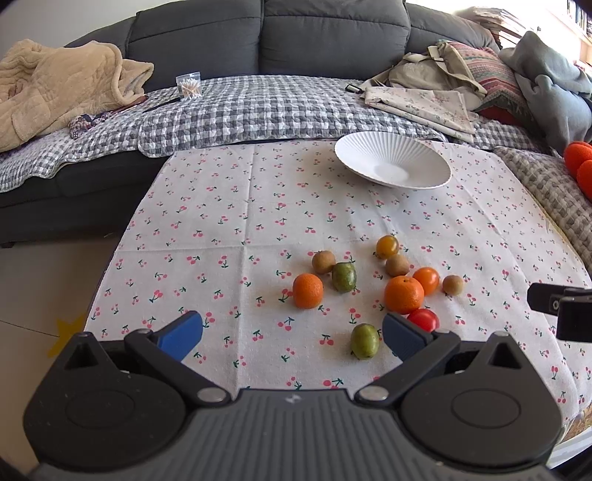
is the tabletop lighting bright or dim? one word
Bright

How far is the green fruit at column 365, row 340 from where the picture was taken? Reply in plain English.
Depth: 9.3 inches.

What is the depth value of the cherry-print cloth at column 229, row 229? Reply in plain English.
Roughly 14.6 inches from the viewpoint.

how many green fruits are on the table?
There are two green fruits on the table.

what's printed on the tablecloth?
small red cherries

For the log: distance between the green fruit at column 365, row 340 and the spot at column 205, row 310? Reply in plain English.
Estimated: 6.7 inches.

